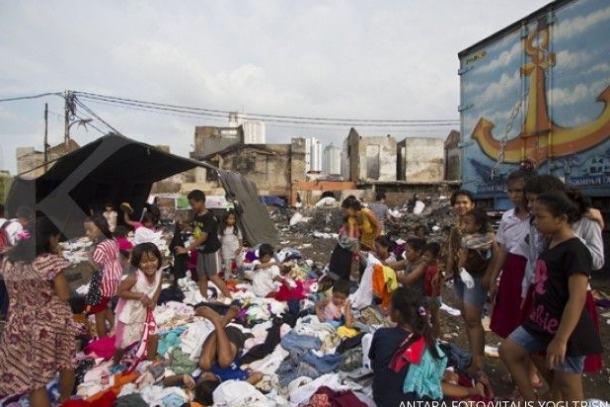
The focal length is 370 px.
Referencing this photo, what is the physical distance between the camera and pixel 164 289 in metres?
5.66

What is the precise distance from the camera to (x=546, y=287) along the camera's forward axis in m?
2.02

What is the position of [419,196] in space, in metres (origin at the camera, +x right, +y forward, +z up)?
(6.83, 22.31, 0.44)

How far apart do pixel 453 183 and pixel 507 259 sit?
73.1 feet

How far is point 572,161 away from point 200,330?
215 inches

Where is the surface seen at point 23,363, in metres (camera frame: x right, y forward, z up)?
(-1.75, 2.34, -0.99)

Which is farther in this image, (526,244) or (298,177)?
(298,177)

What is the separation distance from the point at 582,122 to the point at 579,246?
423 centimetres

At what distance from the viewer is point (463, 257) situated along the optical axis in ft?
9.86

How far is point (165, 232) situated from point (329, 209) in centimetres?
637

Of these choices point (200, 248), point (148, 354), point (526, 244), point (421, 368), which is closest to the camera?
point (421, 368)

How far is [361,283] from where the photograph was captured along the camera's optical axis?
471 cm

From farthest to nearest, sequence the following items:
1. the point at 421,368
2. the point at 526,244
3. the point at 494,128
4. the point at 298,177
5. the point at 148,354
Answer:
the point at 298,177
the point at 494,128
the point at 148,354
the point at 526,244
the point at 421,368

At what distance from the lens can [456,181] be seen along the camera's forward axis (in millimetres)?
25310

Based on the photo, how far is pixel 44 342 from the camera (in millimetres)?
2413

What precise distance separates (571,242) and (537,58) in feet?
16.1

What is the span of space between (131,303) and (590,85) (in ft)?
20.1

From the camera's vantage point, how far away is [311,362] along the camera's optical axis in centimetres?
330

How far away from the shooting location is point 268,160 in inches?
1023

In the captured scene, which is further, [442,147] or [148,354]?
[442,147]

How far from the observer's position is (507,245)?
2.78m

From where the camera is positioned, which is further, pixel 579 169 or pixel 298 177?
pixel 298 177

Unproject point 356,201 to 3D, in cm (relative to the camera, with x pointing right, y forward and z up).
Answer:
(73, 523, 3)
